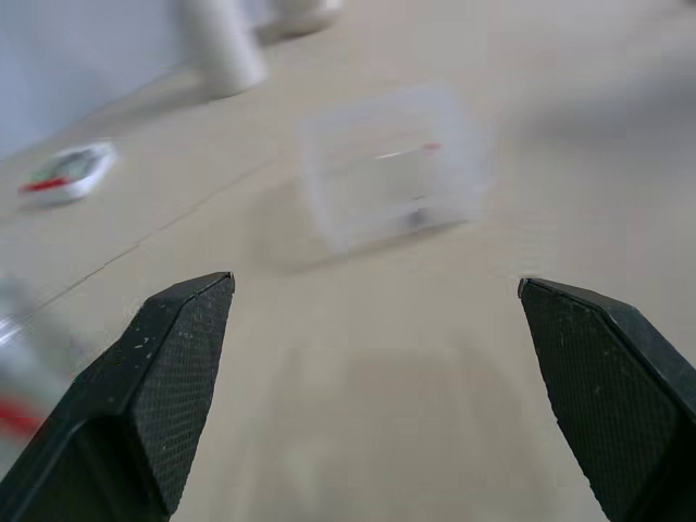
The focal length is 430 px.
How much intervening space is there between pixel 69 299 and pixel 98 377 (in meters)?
0.313

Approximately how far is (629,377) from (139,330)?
0.249 ft

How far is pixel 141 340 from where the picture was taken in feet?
0.217

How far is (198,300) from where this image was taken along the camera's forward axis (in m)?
0.080

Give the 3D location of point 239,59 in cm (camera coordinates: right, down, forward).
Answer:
(-12.5, -24.0, 50.5)

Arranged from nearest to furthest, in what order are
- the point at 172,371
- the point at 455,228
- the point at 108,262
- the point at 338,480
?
the point at 172,371
the point at 338,480
the point at 455,228
the point at 108,262

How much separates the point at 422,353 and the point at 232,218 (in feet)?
0.661

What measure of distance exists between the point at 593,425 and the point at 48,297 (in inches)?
14.85

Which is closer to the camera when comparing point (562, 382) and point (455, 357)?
point (562, 382)

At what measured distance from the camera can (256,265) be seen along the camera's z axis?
28.1 centimetres

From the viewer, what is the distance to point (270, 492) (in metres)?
0.173

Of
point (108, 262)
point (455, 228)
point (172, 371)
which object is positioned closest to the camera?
point (172, 371)

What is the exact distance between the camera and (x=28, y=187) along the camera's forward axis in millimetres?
515

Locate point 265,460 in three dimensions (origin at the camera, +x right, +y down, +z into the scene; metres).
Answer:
(-0.034, 0.084, 0.182)

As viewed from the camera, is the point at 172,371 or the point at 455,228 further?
the point at 455,228

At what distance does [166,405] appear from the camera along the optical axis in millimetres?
65

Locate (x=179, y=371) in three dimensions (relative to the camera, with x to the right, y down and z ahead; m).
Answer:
(-0.027, 0.018, 0.070)

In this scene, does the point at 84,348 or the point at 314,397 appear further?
the point at 84,348

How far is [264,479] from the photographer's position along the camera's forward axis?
177mm

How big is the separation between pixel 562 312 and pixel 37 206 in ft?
1.791

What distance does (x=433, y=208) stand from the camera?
0.871 ft

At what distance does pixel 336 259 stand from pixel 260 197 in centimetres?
11.7

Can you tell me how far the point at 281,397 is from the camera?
20.3 centimetres
